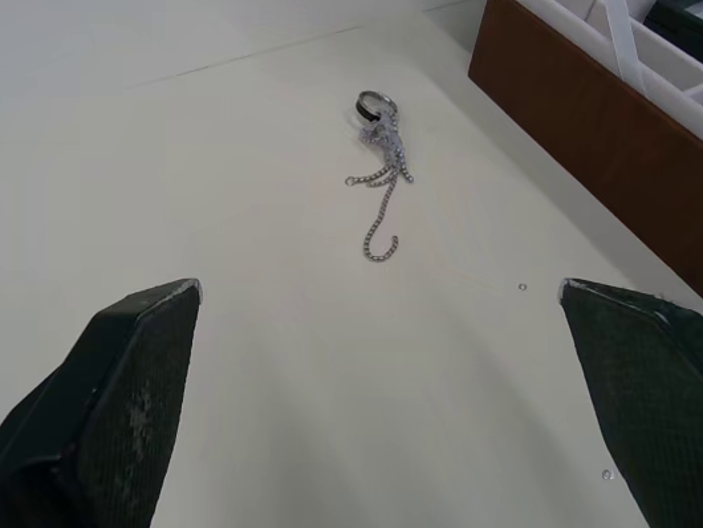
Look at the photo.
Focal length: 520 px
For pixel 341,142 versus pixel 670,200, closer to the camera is pixel 670,200.
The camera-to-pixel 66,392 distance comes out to 6 cm.
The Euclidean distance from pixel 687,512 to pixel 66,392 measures 8 cm.
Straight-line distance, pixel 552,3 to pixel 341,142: 11 cm.
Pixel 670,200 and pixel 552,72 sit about 8 cm from each other.
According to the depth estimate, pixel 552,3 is 23 cm from the camera.
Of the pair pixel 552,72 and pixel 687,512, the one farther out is pixel 552,72.
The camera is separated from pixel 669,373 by 7 cm.
